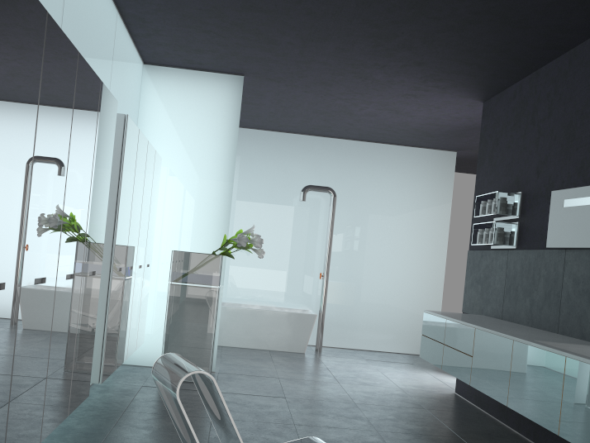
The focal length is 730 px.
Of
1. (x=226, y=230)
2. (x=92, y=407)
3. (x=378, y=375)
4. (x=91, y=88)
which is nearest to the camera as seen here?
(x=91, y=88)

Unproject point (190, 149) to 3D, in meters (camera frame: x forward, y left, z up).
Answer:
(9.28, 1.32, 0.91)

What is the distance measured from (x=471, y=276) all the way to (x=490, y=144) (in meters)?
1.66

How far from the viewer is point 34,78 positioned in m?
3.36

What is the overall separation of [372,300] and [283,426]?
6.81 metres

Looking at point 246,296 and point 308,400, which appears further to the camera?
point 246,296

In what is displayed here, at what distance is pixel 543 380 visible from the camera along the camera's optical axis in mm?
5152

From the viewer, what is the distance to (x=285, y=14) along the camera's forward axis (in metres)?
6.93

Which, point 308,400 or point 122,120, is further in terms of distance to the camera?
point 308,400

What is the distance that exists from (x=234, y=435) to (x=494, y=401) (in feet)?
15.5

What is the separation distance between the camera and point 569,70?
709cm

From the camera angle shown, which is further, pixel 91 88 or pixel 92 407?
pixel 92 407

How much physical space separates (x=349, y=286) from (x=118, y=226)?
7.65 m

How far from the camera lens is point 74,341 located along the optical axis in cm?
473

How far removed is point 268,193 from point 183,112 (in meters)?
4.10

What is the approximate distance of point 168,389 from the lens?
13.5 ft

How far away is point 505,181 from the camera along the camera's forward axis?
27.8 feet

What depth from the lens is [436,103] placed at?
32.5ft

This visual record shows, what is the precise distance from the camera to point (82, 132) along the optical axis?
4.42 metres

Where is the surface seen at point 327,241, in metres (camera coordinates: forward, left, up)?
(12.47, -0.56, -0.35)

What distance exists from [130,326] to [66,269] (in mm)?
3175

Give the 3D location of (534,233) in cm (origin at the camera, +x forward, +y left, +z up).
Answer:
(747, -244, -12)

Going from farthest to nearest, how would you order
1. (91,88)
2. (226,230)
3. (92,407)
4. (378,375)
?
(378,375)
(226,230)
(92,407)
(91,88)
